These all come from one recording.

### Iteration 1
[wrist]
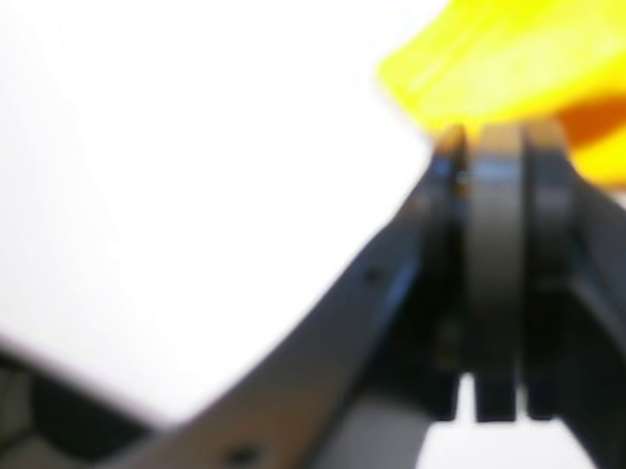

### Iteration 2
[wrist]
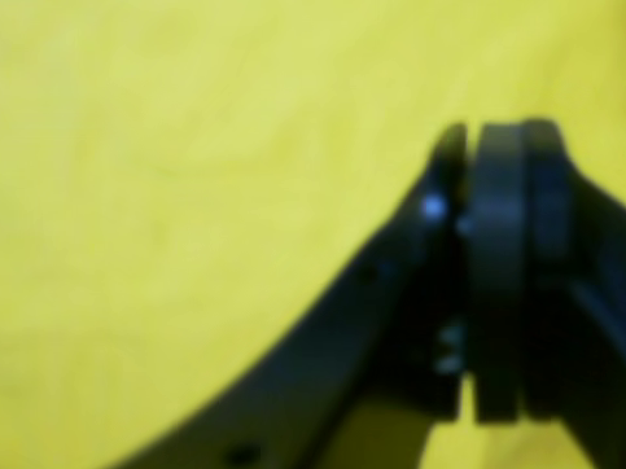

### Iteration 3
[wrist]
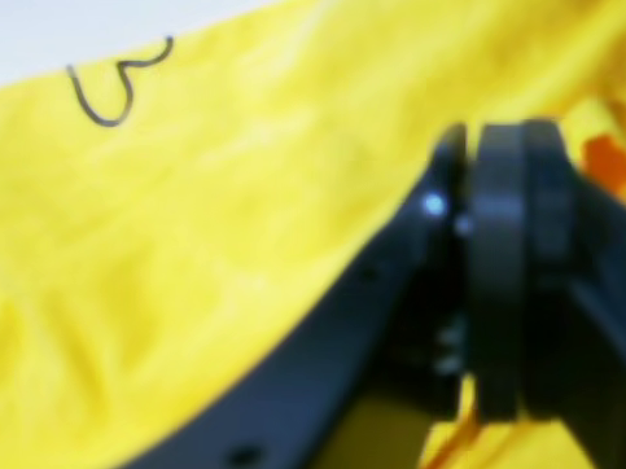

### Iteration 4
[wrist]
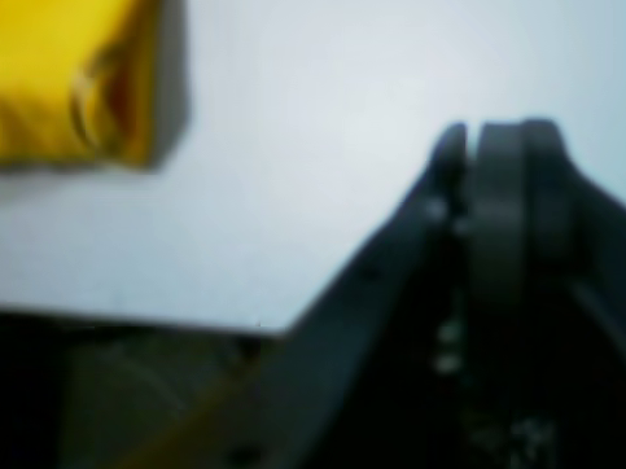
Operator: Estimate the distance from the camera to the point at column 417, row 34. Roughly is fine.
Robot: 21 cm
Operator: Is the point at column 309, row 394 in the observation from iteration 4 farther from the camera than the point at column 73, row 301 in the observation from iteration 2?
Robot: no
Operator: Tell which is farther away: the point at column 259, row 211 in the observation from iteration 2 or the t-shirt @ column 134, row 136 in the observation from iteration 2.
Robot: the t-shirt @ column 134, row 136 in the observation from iteration 2
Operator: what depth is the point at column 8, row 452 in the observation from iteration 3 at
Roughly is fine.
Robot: 25 cm
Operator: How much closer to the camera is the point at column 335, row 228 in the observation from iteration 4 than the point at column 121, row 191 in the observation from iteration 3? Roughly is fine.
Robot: 4 cm
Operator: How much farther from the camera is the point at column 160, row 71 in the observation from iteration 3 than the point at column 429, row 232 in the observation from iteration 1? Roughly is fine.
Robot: 17 cm
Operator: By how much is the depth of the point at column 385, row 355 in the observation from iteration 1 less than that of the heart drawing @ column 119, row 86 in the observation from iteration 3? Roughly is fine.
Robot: 19 cm
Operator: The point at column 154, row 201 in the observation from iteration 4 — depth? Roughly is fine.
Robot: 27 cm
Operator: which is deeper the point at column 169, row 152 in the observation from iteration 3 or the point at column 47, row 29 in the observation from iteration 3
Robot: the point at column 47, row 29 in the observation from iteration 3
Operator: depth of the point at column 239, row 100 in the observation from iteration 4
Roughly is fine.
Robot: 25 cm
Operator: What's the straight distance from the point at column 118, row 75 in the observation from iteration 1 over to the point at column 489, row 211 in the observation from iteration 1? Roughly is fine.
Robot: 22 cm
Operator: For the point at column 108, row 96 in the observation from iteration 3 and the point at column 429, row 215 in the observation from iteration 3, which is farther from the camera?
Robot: the point at column 108, row 96 in the observation from iteration 3
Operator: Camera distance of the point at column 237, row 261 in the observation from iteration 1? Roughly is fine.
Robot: 25 cm
